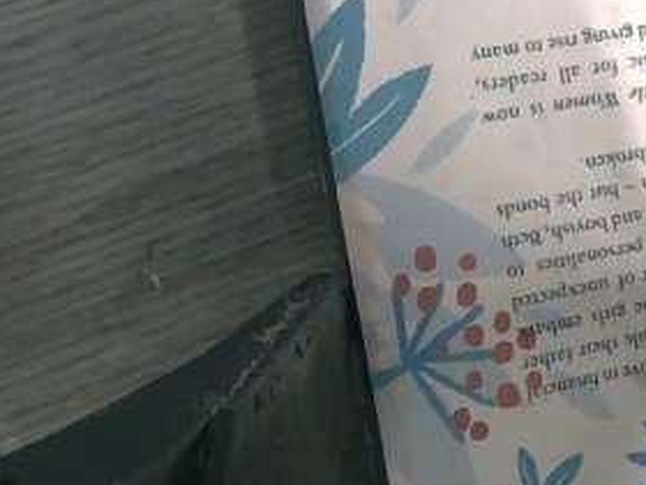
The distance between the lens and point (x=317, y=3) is 14 cm.
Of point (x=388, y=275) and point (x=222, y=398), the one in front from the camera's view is point (x=222, y=398).
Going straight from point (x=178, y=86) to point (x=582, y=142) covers 6 cm.
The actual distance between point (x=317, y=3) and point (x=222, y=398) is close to 6 cm.
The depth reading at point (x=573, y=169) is 14 cm.
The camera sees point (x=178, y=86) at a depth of 16 cm.
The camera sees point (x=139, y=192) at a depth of 16 cm.
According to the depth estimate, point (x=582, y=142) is 14 cm from the camera.
